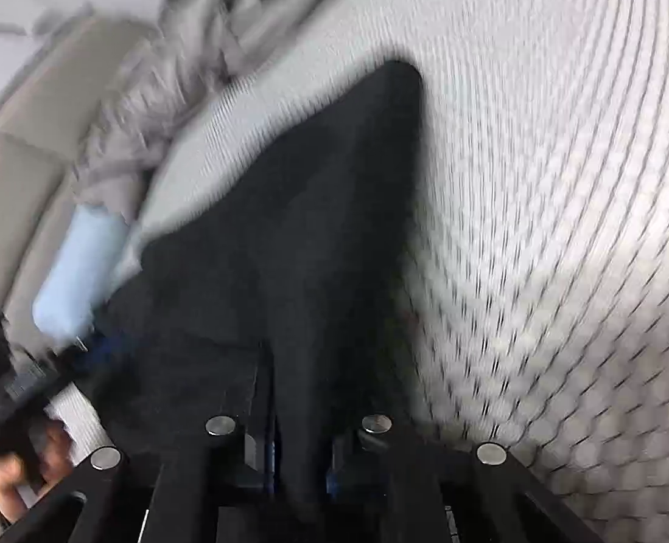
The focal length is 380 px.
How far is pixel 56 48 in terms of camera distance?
1.199 meters

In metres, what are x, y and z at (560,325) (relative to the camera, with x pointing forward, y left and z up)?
(0.134, -0.094, -0.023)

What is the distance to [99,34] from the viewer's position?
4.529 ft

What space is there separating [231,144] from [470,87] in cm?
40.9

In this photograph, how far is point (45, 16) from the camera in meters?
1.245

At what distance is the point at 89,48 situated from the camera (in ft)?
4.351

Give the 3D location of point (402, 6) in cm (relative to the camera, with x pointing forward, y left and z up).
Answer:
(32.4, -8.2, 28.0)

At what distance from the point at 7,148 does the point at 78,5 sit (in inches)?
45.41

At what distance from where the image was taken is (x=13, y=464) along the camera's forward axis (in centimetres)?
18.5

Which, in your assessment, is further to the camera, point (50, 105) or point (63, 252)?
point (50, 105)

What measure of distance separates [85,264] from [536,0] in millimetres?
1011

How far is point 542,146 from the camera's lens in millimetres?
165

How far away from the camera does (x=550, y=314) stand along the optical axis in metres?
0.139

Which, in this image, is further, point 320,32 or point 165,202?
point 165,202

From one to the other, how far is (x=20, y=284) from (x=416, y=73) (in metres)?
1.324

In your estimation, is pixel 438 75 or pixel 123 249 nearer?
pixel 438 75

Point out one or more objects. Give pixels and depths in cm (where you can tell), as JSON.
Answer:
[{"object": "pants", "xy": [308, 237]}, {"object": "pale blue pillow", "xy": [75, 267], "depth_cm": 82.1}]

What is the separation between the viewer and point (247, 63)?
22.62 inches
